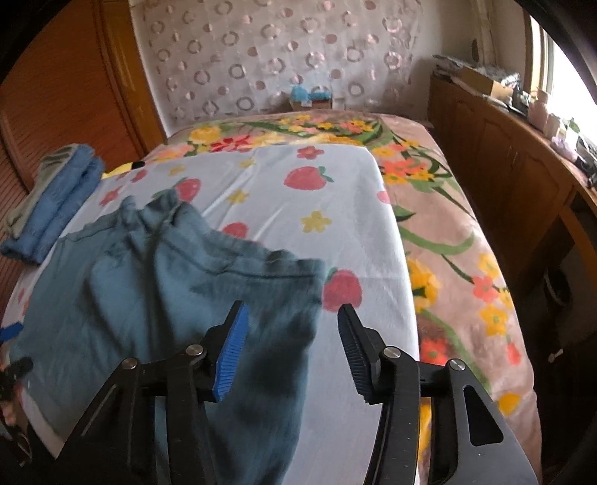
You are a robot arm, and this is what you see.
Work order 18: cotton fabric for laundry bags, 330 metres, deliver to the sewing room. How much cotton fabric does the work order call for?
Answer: The work order calls for 330 metres of cotton fabric.
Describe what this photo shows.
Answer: Black gripper jaws reach over a bed with a floral cover and a white cloth printed with strawberries and flowers. A blue-grey garment is spread on the white cloth, with a folded stack of cloth to its left. Wooden cabinets line the right side of the room, and a curtain with a ring pattern hangs at the back.
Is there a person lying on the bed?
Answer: No, nobody is lying there.
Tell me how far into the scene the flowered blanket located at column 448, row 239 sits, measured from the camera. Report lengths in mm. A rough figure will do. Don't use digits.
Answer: Four hundred eighty-three millimetres
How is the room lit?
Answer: Bright daylight comes in from a window at the upper right, leaving the lower right side of the room dim.
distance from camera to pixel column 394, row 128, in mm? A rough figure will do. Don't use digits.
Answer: Nine hundred forty-three millimetres
